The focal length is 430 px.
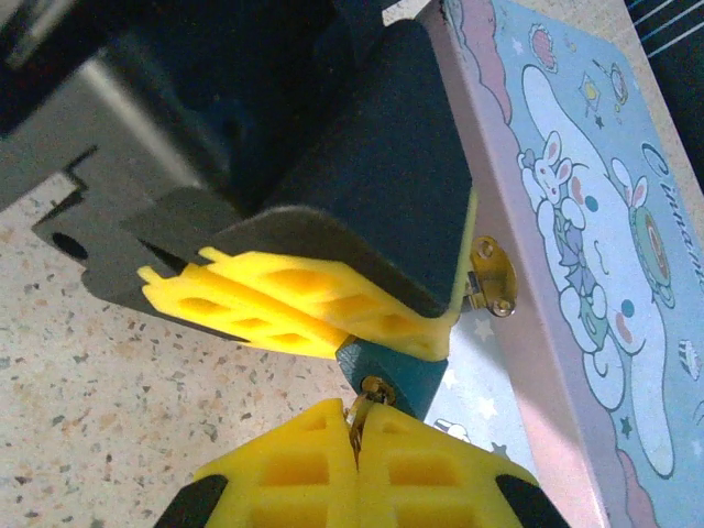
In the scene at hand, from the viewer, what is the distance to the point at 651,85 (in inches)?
15.97

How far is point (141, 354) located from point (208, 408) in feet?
0.089

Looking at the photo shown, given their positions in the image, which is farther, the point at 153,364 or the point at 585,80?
the point at 585,80

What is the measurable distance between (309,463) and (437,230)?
44 mm

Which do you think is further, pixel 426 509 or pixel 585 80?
pixel 585 80

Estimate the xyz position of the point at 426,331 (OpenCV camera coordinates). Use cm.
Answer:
(1.3, 1.1, 7.5)

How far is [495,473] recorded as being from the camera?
6.4 centimetres

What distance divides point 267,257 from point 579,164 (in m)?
0.121

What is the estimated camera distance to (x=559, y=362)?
0.107 meters

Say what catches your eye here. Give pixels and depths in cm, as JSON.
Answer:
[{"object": "key", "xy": [372, 393], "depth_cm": 8.9}, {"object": "tin box", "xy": [572, 275], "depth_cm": 11.9}]

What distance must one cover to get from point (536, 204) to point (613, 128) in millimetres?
69

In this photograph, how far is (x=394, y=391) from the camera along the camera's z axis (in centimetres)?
8.9

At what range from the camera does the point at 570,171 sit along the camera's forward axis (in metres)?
0.133

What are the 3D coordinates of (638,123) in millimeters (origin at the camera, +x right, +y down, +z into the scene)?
(115, -58, 172)

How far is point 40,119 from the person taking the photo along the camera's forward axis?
4.4cm

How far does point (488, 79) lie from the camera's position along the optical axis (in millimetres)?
120

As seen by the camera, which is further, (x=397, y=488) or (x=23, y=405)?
(x=23, y=405)

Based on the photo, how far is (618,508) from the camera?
10.6cm
